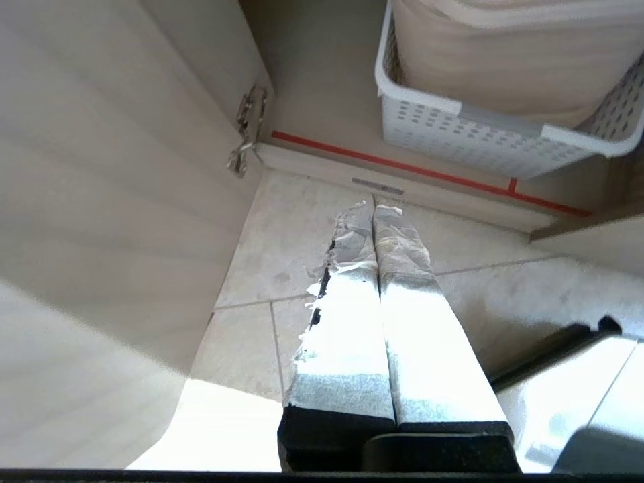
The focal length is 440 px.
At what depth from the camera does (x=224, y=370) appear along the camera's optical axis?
674 mm

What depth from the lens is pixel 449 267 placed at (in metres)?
0.661

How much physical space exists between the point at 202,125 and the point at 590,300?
59.9 centimetres

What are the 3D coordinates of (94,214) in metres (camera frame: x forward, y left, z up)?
(0.302, 0.156, 0.019)

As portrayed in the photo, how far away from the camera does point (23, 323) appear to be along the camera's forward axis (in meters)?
0.270

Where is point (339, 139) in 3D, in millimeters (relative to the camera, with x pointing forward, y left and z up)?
(601, -25, 141)

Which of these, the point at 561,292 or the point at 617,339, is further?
the point at 561,292

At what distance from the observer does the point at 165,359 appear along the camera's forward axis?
1.750 ft

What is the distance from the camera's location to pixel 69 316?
31.4 cm

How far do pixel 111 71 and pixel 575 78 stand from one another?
1.234 ft

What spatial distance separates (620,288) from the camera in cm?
63.6

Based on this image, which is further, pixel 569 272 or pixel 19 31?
pixel 569 272

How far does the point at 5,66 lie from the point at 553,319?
0.693 m

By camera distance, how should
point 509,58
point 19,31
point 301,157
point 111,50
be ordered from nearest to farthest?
point 19,31
point 111,50
point 509,58
point 301,157

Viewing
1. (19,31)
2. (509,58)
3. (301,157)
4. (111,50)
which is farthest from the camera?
(301,157)

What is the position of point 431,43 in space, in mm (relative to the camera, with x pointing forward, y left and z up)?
(363, -93, 166)

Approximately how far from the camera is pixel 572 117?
449 mm

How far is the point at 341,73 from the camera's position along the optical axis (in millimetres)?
605

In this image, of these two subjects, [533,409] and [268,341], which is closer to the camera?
[533,409]

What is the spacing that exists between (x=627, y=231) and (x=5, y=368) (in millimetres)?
529

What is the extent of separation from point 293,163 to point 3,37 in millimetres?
415

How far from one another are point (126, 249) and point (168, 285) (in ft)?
0.382

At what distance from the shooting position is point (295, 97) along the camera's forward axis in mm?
610
